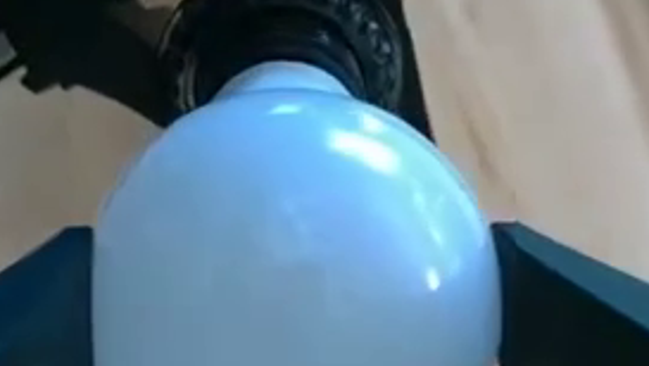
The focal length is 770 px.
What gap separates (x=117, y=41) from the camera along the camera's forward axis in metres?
0.168

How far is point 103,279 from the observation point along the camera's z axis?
3.81 inches

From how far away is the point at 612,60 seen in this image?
0.449m

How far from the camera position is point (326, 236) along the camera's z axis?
0.308ft

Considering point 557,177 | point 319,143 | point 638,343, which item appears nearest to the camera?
point 638,343

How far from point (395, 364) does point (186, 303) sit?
2.6cm

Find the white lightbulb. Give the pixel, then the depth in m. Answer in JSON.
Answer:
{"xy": [298, 291], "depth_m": 0.093}

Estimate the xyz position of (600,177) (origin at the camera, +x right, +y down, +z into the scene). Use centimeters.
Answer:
(14.4, -0.4, 43.2)

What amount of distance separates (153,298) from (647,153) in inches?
15.85

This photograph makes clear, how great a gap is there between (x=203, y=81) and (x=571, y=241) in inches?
11.67

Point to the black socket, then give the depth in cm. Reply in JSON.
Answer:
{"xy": [208, 29], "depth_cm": 16.7}

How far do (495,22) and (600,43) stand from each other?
0.215ft

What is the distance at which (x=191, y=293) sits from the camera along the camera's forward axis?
0.094m

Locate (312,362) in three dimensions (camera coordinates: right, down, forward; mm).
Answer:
(-2, 21, 94)

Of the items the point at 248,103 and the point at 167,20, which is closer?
the point at 248,103

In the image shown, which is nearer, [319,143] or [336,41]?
[319,143]

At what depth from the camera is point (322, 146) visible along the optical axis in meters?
0.098

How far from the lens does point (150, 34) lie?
0.567 feet

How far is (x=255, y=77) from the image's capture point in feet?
0.482
